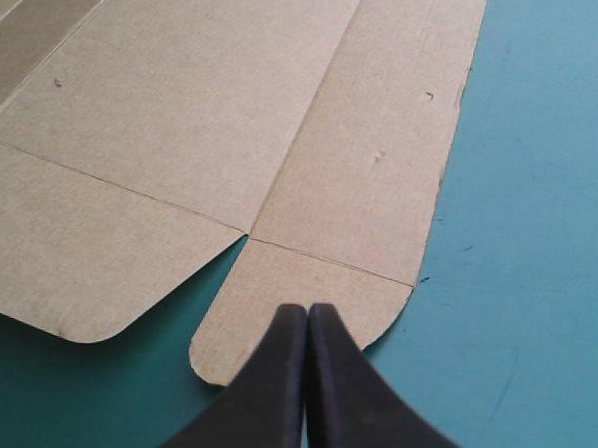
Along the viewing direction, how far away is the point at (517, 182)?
31.8 centimetres
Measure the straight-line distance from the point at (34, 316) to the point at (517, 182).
28.6 centimetres
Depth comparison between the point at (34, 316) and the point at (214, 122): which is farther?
The point at (214, 122)
